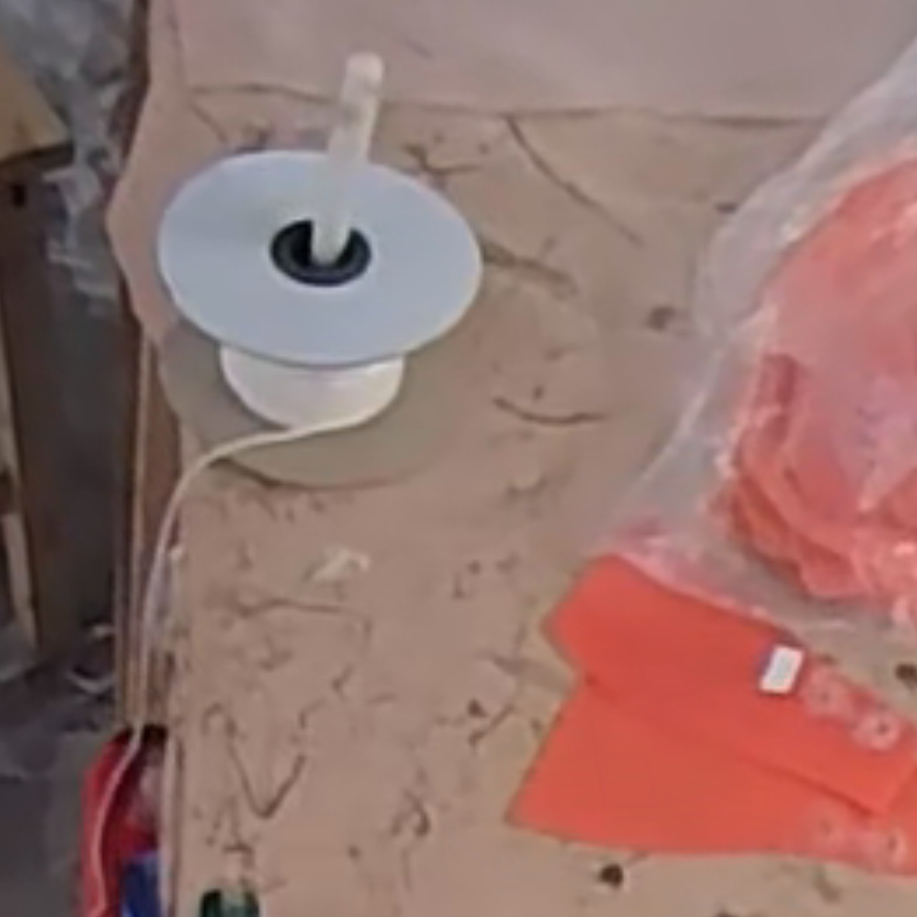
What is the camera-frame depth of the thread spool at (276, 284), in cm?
65.2
